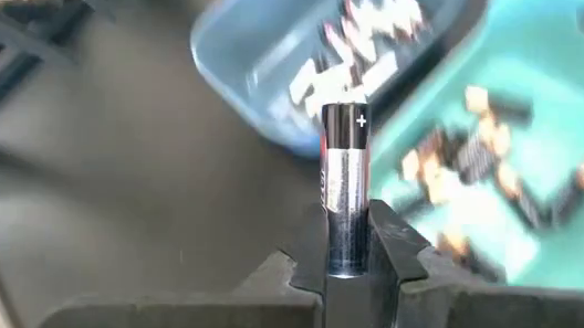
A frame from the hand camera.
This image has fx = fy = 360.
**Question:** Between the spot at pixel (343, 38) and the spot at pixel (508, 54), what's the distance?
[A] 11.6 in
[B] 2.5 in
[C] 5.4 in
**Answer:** [C] 5.4 in

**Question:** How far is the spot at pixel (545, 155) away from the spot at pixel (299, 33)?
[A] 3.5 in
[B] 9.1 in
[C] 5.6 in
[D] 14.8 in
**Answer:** [B] 9.1 in

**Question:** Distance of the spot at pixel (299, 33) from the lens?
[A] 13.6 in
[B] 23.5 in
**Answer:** [A] 13.6 in

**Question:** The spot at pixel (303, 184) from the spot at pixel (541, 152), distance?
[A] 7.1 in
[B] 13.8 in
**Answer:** [A] 7.1 in

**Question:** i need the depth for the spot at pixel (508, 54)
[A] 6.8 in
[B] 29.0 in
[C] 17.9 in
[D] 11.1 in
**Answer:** [D] 11.1 in

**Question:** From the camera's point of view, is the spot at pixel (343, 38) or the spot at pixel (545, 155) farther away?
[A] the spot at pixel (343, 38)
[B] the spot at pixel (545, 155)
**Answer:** [A] the spot at pixel (343, 38)

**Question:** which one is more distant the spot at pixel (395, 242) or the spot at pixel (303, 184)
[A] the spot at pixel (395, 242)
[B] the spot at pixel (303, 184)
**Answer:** [B] the spot at pixel (303, 184)

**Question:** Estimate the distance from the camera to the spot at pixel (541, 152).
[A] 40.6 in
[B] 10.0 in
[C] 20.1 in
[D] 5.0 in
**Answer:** [B] 10.0 in

